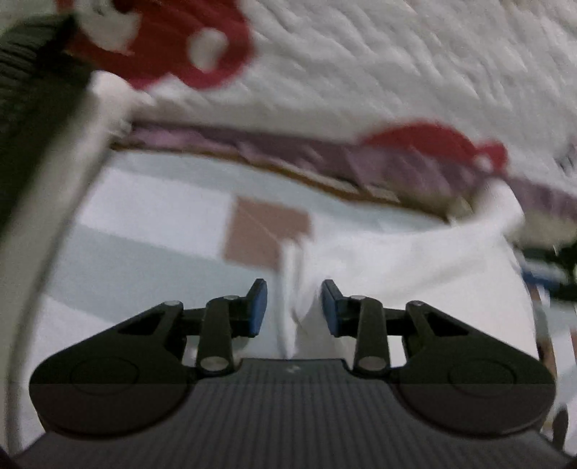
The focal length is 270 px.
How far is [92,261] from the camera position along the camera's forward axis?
5.82 inches

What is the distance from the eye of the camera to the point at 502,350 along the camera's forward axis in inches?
2.11

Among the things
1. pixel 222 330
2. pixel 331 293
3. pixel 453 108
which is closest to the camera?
pixel 222 330

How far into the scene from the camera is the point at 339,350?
157mm

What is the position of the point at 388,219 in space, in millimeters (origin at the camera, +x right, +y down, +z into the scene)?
(99, -6, 264)

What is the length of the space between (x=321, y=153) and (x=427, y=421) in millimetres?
242

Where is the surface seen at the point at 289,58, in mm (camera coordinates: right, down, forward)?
(-2, -133, 188)

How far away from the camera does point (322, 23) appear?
0.164 metres

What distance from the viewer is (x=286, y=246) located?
20.2 centimetres

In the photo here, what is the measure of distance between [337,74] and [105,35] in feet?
0.718

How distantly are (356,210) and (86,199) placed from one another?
24.3cm

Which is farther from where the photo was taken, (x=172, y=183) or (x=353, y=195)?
(x=353, y=195)

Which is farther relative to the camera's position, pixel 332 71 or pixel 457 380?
pixel 332 71

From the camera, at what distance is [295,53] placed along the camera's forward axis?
7.29 inches

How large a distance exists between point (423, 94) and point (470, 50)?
0.216ft

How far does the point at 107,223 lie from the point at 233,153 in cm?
13.4

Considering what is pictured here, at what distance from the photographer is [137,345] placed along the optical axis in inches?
2.44

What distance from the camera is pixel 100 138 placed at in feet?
0.587

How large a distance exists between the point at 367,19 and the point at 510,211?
25.1 centimetres

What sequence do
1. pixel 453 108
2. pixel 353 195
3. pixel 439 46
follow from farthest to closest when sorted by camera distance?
pixel 353 195 > pixel 453 108 > pixel 439 46

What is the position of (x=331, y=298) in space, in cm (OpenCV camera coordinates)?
(1.8, 3.3, 11.7)

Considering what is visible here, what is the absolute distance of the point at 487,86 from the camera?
17.8cm

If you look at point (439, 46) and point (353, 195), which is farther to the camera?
point (353, 195)
